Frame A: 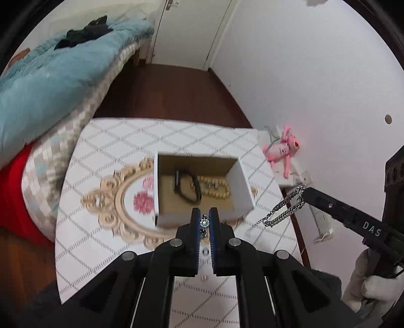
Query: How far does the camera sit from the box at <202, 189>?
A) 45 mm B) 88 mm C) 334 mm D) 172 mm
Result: C
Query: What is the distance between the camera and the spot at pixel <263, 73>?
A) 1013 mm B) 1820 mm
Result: A
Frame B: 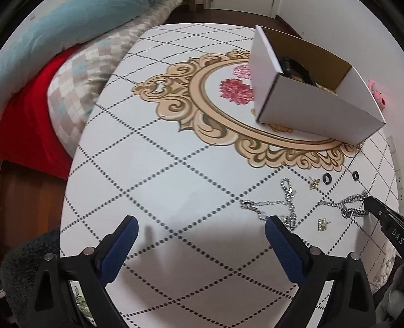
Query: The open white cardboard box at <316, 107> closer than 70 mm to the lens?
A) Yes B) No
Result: B
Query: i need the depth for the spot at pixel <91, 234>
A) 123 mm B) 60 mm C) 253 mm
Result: A
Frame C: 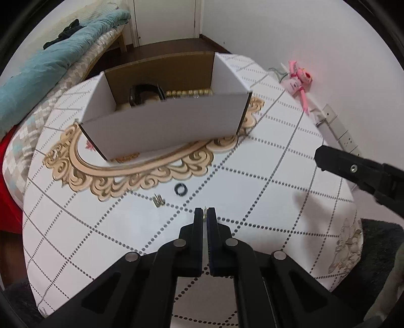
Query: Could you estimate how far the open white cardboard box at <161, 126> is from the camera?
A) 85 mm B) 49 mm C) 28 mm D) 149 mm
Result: D
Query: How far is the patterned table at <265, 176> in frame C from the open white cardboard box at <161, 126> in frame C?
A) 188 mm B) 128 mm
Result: B
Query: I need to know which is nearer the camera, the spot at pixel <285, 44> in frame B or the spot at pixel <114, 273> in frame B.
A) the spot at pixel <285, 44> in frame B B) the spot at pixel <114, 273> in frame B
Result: B
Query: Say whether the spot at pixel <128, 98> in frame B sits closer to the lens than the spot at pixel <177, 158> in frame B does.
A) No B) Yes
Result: A
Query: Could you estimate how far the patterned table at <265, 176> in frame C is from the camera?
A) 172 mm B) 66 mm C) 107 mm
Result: A
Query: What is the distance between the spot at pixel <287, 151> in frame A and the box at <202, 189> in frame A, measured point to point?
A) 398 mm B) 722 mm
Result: B
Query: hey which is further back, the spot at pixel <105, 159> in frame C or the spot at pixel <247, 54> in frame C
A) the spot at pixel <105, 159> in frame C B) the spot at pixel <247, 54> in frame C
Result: B
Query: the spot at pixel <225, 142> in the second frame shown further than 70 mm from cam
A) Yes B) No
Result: A
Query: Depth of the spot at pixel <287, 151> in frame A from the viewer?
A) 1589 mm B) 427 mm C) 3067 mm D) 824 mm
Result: D
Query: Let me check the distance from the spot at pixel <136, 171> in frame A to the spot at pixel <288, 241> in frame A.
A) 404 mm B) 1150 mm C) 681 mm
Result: A
